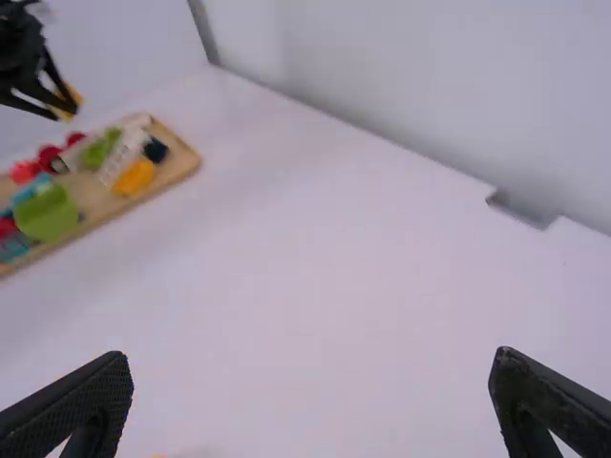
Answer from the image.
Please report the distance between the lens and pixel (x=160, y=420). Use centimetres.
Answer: About 29.1cm.
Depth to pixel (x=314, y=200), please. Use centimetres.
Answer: Depth: 44.8cm.
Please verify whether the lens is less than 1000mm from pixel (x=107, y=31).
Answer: Yes.
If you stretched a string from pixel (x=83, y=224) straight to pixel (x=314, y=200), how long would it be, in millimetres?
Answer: Approximately 295mm.
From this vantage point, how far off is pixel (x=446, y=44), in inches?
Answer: Close to 15.7in.
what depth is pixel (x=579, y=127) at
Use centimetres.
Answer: 33.8cm, roughly.
